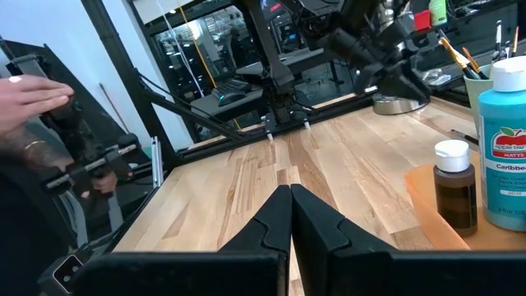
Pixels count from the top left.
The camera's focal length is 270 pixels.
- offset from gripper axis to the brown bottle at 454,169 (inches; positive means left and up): -6.4, -2.0
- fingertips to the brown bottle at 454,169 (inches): 8.4
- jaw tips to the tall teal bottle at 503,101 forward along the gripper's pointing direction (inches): 4.8
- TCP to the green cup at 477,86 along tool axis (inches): 10.7
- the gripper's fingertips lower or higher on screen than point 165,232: higher
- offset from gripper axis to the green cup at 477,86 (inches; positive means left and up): -10.8, 0.3
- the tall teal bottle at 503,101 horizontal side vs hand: right
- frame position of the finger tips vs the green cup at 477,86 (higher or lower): lower
